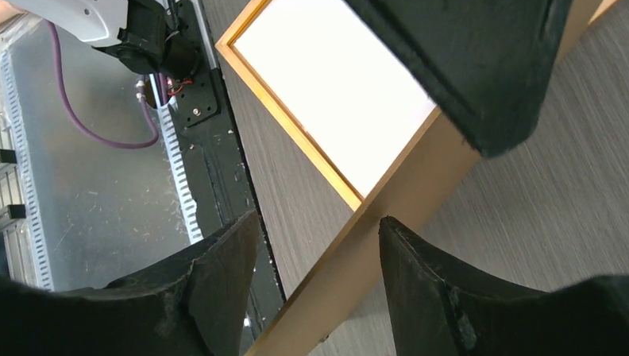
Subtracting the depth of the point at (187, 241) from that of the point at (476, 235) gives -6.1 in.
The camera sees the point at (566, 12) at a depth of 2.7 in.
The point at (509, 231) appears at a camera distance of 14.2 in.
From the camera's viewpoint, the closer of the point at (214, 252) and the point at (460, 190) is the point at (214, 252).
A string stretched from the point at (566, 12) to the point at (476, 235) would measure 13.6 in.
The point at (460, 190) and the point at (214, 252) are 13.6 in apart.
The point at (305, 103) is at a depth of 18.2 in.
